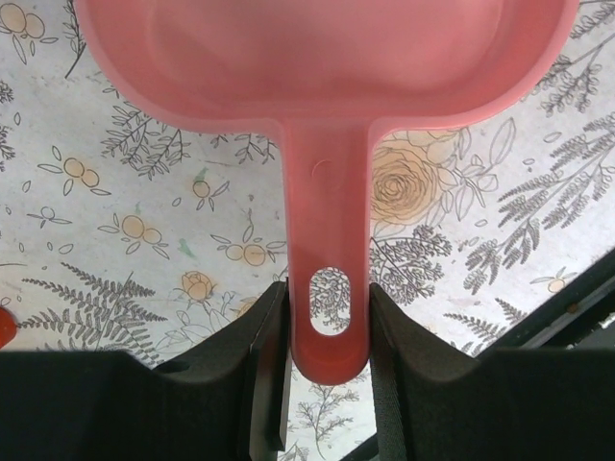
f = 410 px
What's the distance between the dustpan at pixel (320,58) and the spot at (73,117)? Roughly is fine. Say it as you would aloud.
Five inches.

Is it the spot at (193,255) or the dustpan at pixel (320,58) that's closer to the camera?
The dustpan at pixel (320,58).

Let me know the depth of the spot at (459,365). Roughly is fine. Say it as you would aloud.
Three inches.

